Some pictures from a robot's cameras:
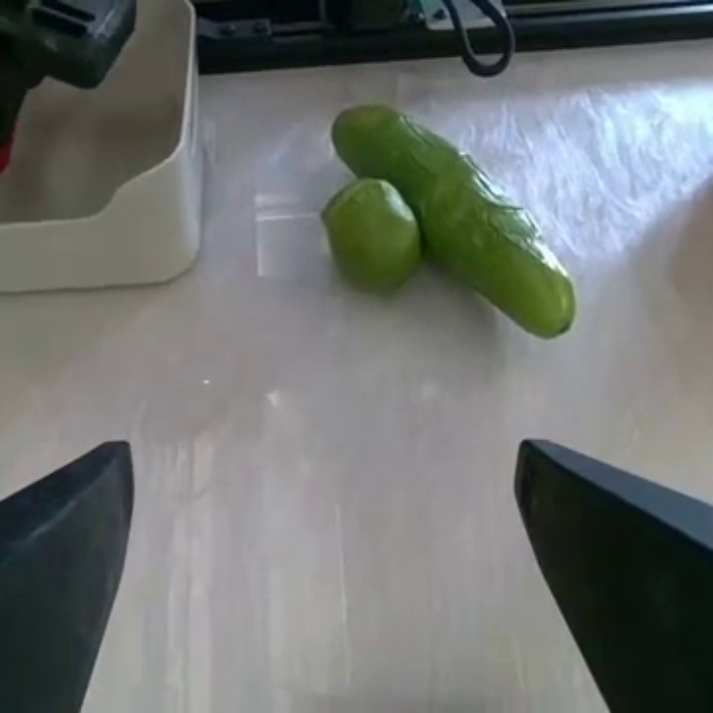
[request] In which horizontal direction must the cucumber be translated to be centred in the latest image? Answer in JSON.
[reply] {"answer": "left"}
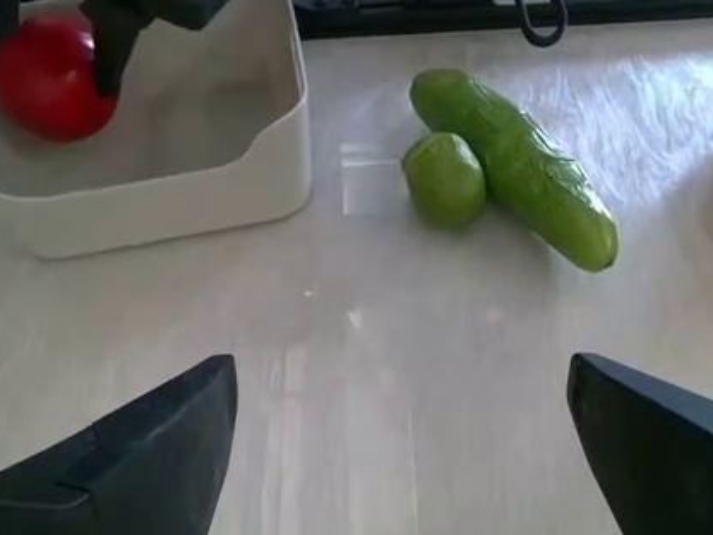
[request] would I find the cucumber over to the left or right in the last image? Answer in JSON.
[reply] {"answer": "right"}
